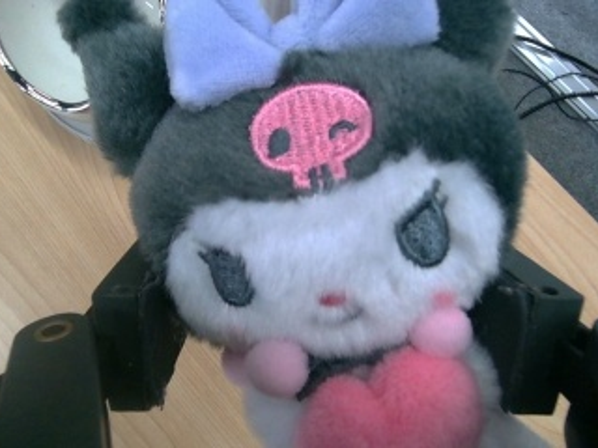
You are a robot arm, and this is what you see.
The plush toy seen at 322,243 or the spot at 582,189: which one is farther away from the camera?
The spot at 582,189, I'd say.
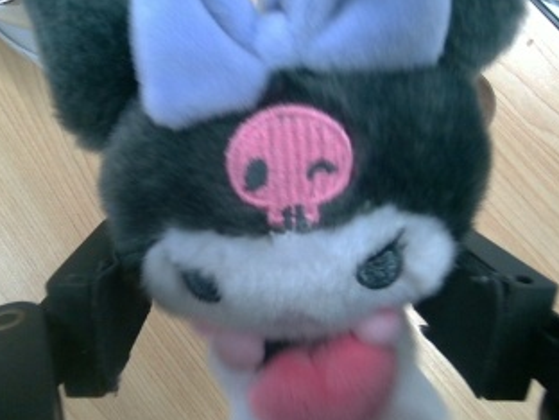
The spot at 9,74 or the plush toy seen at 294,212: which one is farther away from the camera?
The spot at 9,74, I'd say.
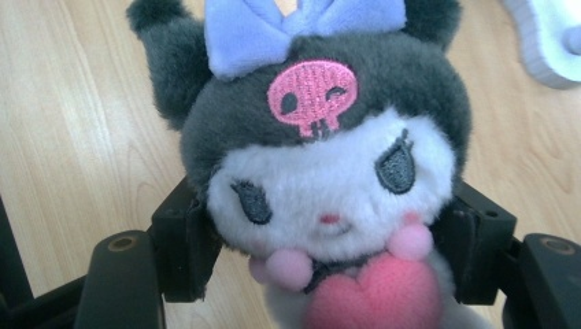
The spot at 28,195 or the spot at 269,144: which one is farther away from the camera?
The spot at 28,195, I'd say.
